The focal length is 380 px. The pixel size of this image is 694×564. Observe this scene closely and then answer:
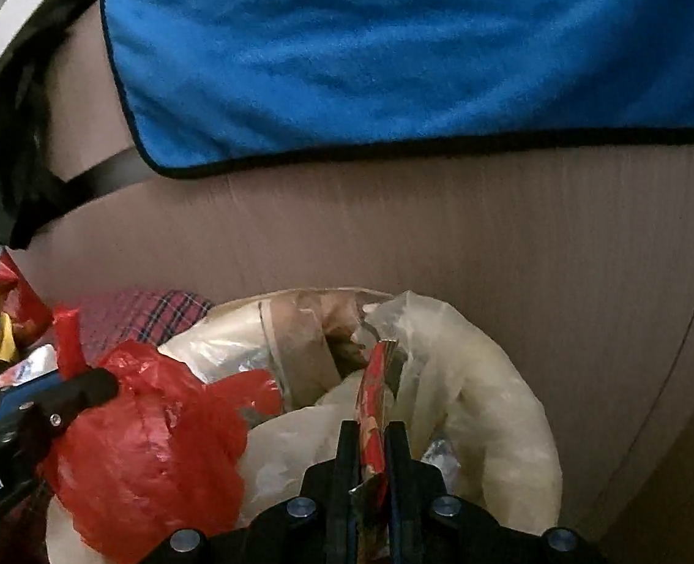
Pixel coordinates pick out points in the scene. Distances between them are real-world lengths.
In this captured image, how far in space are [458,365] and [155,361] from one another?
0.132 m

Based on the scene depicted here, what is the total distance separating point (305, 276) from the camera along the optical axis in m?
0.244

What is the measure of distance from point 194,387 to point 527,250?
0.180m

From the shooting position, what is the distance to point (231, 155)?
199mm

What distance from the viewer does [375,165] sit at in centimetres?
19.1

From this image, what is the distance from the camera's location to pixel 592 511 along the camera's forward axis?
318 millimetres

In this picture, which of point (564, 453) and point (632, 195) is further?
point (564, 453)

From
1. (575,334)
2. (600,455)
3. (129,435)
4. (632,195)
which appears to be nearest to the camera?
(129,435)

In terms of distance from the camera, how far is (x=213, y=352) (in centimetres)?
21.4

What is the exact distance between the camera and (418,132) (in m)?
0.165

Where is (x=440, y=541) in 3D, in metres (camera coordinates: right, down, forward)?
(0.020, 0.055, 0.065)

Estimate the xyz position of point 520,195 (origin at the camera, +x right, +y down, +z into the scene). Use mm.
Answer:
(88, -47, 177)

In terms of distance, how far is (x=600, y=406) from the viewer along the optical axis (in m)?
0.232

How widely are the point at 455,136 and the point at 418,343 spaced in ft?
0.333

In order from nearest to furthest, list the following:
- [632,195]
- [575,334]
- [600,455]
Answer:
1. [632,195]
2. [575,334]
3. [600,455]

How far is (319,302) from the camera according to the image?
22.4 centimetres

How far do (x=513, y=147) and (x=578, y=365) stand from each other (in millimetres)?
157

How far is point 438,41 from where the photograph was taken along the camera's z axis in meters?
0.140

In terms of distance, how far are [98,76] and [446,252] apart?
0.277 m

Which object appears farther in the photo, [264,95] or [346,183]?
[346,183]

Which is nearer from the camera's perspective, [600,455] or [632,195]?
[632,195]

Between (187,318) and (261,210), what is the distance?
0.354ft

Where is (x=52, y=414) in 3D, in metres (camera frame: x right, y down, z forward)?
(-0.112, 0.044, 0.103)
